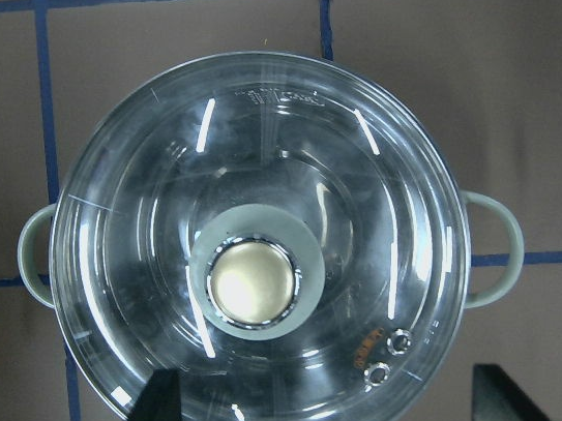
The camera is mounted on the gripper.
<question>Is pixel (207, 270) more remote from the camera than pixel (18, 14)?</question>
<answer>no</answer>
<question>Relative to the camera, is pixel (266, 36) farther off than pixel (395, 142)?</question>
<answer>yes</answer>
<question>Which is the more faraway one, pixel (302, 229) or pixel (150, 117)?</question>
<answer>pixel (150, 117)</answer>
<question>Depth to pixel (138, 140), please.</question>
<answer>29.4cm</answer>
